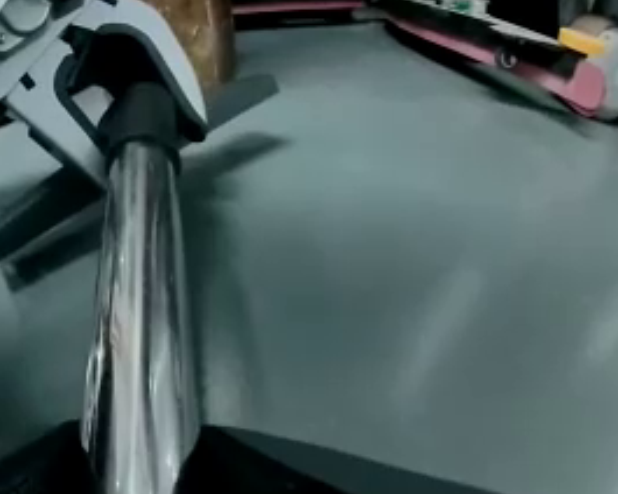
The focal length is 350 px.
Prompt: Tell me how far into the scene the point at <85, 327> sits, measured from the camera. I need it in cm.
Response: 16.4

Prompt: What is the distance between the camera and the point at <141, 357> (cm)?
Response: 8.6

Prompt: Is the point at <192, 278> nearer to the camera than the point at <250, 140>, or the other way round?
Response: point at <192, 278>

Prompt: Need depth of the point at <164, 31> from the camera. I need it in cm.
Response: 19.2

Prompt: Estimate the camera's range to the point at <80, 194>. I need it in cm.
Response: 17.9

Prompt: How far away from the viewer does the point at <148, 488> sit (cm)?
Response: 6.8

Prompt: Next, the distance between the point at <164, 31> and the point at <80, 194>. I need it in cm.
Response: 12.0

